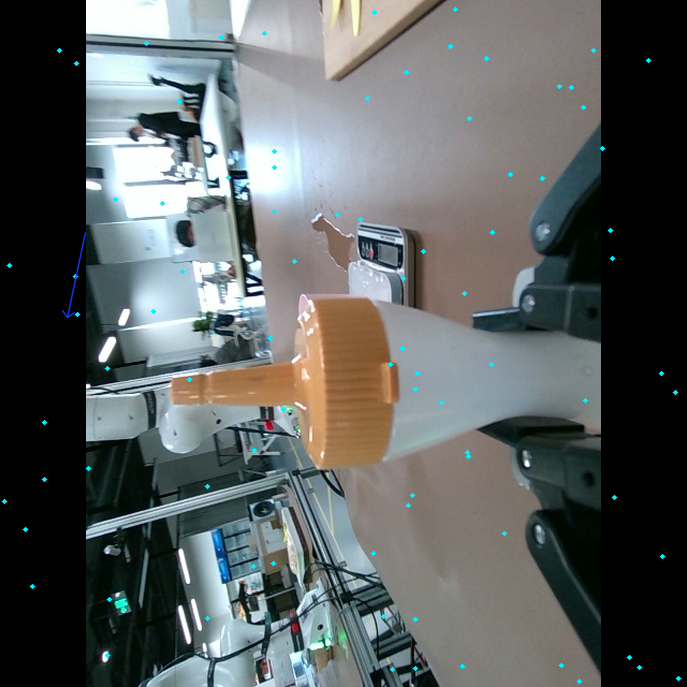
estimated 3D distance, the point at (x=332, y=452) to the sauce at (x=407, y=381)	2.7cm.
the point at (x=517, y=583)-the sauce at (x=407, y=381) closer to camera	The sauce at (x=407, y=381).
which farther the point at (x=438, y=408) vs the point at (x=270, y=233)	The point at (x=270, y=233).
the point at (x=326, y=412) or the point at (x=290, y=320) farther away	The point at (x=290, y=320).
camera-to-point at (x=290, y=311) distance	124.1cm.
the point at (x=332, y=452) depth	10.8cm.
